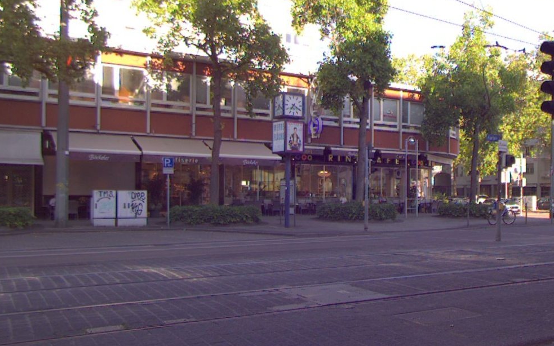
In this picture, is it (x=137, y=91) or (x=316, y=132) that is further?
(x=316, y=132)

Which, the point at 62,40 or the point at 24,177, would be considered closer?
the point at 62,40

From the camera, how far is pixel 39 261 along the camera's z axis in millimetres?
11117

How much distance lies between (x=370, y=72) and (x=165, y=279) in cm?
2130

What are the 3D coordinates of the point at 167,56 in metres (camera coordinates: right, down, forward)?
(-4.65, -4.85, 24.98)

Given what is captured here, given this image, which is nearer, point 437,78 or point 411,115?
point 437,78

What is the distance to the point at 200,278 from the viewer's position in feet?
28.2

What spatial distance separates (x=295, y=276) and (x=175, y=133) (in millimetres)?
21273

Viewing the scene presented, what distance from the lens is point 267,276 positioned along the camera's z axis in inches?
343

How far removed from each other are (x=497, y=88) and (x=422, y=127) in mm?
4821

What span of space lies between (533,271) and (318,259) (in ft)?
13.1

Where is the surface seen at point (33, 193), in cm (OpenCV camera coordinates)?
(-1134, 97, 2793)

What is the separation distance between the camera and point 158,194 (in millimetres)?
29588

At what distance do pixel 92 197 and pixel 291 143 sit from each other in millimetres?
8147

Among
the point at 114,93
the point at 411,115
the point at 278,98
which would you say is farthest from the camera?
the point at 411,115

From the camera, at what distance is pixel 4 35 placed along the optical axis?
19580mm

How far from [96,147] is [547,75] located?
21.2 m

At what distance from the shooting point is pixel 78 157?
2881 centimetres

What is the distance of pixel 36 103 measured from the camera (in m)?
26.3

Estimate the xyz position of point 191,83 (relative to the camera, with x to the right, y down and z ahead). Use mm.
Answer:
(-4249, -4395, 29323)

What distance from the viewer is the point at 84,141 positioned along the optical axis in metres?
25.4

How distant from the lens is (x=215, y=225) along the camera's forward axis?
22.4m

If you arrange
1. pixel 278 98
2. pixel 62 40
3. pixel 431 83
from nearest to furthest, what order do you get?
pixel 62 40, pixel 278 98, pixel 431 83
